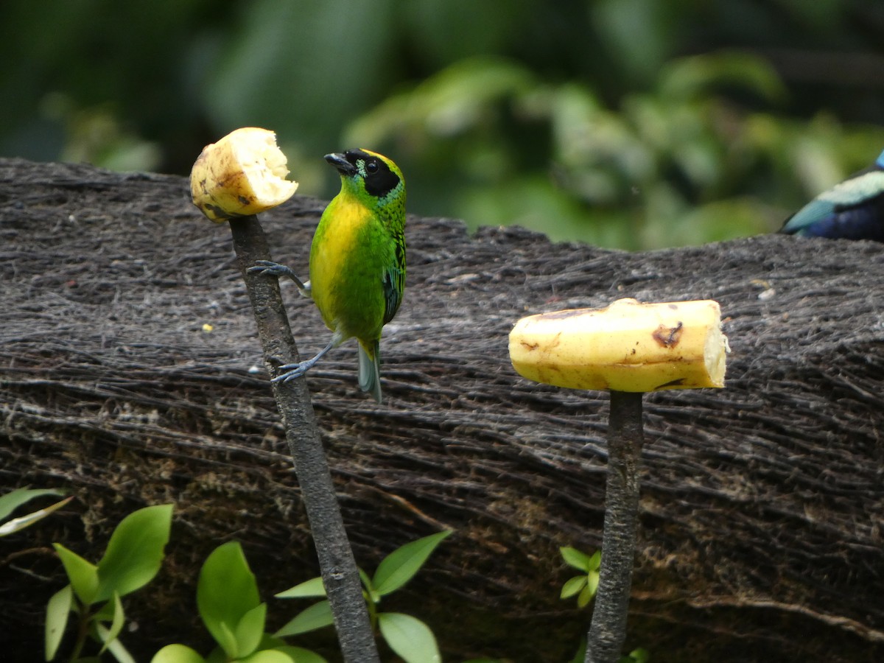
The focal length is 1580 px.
Quick sanity check: the point at x=100, y=518 more than 470 mm out from the camera? Return a boolean.
Answer: true
Quick sanity check: the green-and-gold tanager located at x=355, y=261 more than 1800 mm out from the camera? Return a boolean.
Answer: false
Quick sanity check: the point at x=835, y=345 more than 1900 mm out from the camera? Return a boolean.
Answer: false
Quick sanity check: the green leaf located at x=134, y=552 more than 1400 mm out from the camera? Return a boolean.
Answer: false
